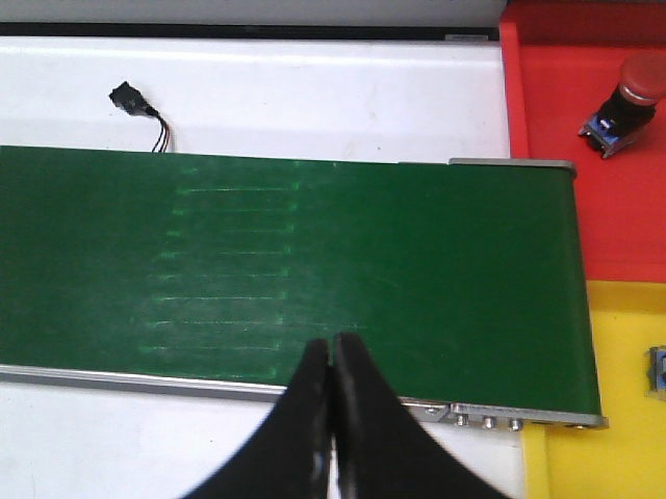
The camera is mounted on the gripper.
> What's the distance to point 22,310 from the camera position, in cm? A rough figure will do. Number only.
31
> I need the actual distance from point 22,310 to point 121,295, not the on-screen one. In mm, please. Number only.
59
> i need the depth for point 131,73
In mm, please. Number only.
464
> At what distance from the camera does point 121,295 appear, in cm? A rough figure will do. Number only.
31
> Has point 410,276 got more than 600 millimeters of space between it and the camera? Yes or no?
no
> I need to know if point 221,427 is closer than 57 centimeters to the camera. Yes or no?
yes
